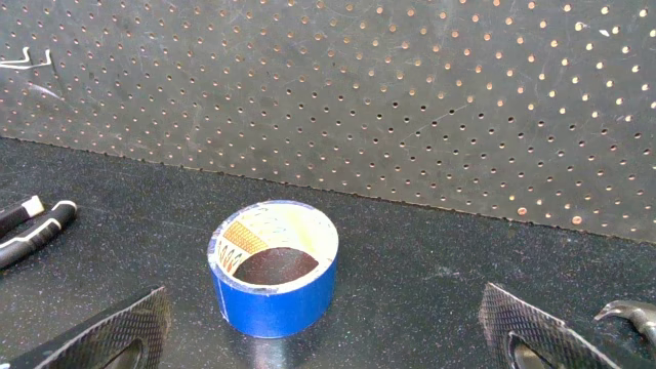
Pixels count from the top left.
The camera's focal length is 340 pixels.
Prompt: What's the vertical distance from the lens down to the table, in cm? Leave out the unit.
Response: 22

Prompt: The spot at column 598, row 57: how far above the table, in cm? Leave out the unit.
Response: 16

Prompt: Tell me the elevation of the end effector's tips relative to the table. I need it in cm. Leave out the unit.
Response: 13

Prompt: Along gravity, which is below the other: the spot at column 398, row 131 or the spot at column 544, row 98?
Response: spot at column 398, row 131

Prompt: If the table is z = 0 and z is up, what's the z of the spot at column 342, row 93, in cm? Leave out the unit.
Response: 11

